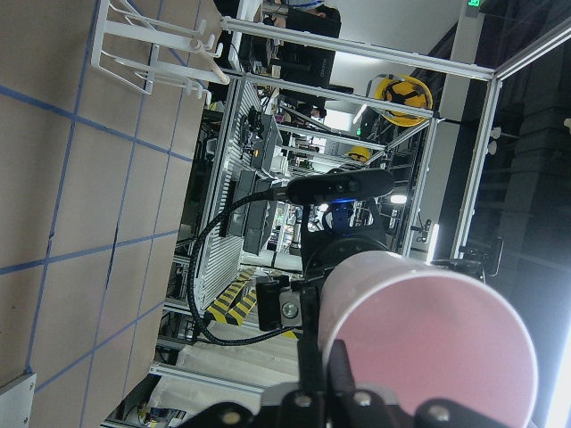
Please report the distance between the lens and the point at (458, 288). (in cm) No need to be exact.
18
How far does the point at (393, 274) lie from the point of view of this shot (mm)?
157
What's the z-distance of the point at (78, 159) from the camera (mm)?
709
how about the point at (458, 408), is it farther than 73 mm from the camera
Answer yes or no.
Yes.
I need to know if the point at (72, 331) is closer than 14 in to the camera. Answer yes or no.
No.
